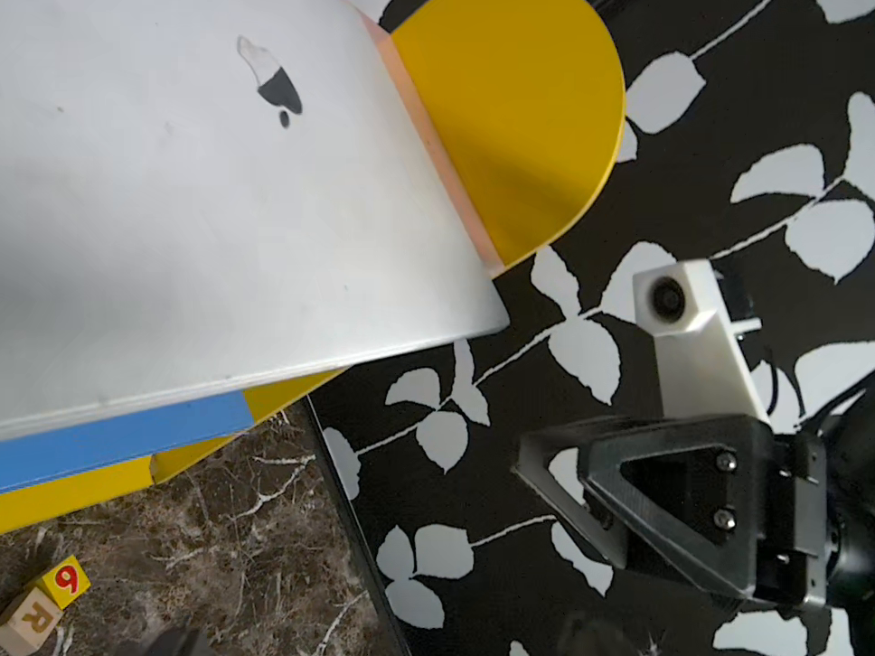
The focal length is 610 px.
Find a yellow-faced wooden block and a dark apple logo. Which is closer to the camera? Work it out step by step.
Yellow-faced wooden block: pixel (61, 584), depth ≈ 46.5 cm
Dark apple logo: pixel (278, 90), depth ≈ 23.0 cm
Compare the depths: 23.0 < 46.5
Closer to the camera: dark apple logo
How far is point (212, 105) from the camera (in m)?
0.184
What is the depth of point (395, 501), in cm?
87.9
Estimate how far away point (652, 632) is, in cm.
71.8
